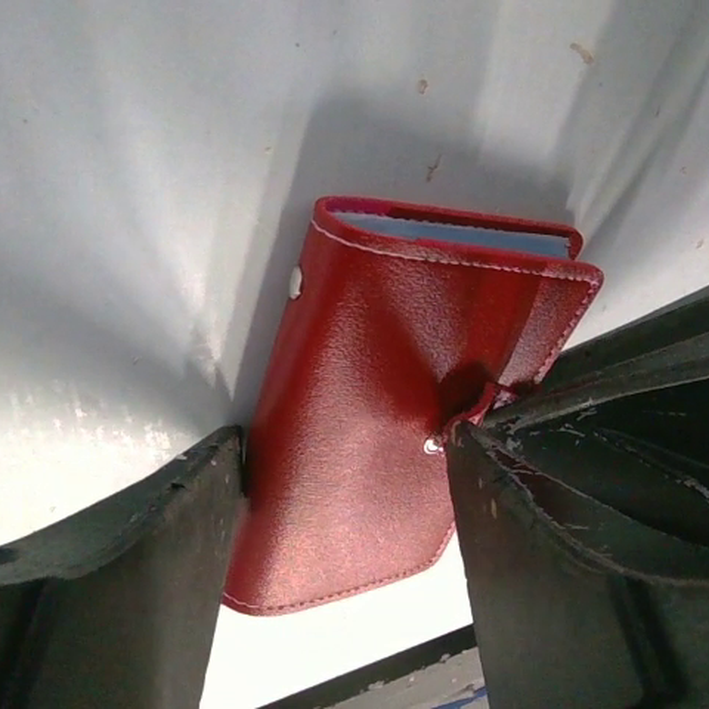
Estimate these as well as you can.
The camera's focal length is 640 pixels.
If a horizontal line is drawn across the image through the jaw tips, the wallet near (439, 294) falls above it.
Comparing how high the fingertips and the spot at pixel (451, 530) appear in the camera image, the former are higher.
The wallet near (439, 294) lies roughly 42 mm from the fingertips.
